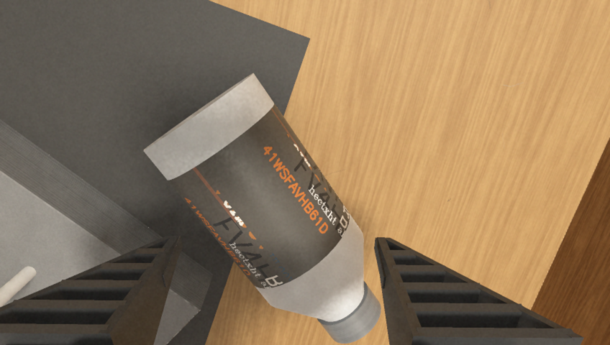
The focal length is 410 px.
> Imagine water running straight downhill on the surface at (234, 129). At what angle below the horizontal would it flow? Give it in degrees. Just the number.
30
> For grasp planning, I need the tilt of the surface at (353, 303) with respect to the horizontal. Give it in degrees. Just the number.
42
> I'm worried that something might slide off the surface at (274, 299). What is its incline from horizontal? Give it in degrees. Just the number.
39
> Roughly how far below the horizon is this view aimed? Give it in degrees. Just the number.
71
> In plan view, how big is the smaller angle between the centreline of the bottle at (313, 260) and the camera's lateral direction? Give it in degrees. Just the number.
57
